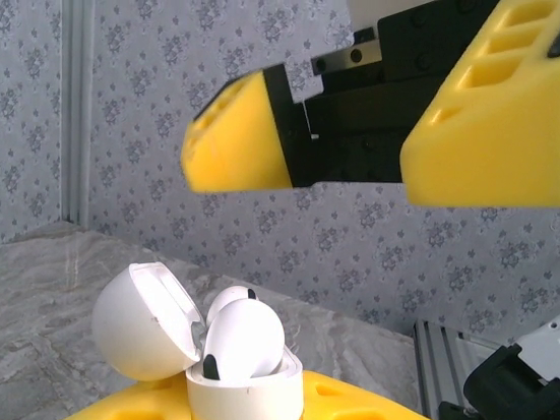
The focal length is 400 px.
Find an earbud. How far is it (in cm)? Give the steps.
Pixel: (246, 338)
Opposite edges: (207, 335), (282, 346)
Apparent size = sqrt((282 - 207)**2 + (346 - 335)**2) = 76 px
Physical size ~ 1.4 cm
Depth = focal length * physical size / apparent size = 400 * 1.4 / 76 = 7.4 cm
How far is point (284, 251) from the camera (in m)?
0.759
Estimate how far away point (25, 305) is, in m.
0.552
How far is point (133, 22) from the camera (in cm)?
70.3
